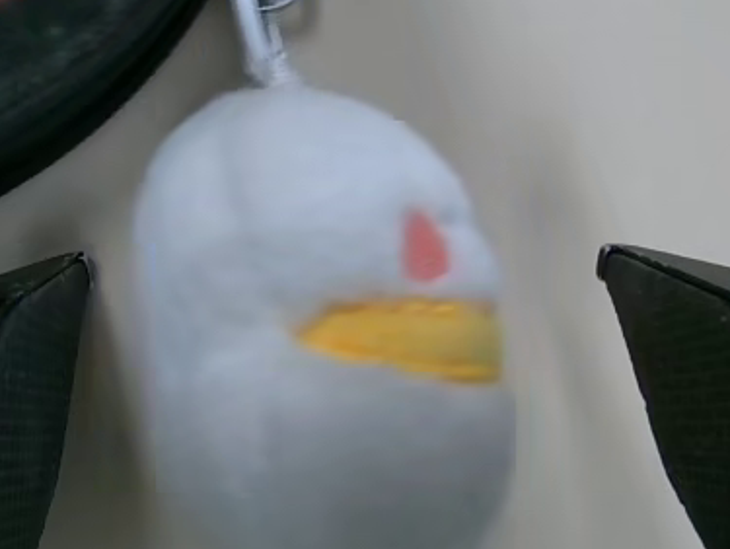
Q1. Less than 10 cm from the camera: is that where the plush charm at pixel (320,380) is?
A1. yes

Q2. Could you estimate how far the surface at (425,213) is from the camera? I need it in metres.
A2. approx. 0.085 m

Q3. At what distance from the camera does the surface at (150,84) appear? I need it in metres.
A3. approx. 0.113 m

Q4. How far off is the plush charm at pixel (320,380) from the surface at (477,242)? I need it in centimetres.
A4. approx. 2.7 cm

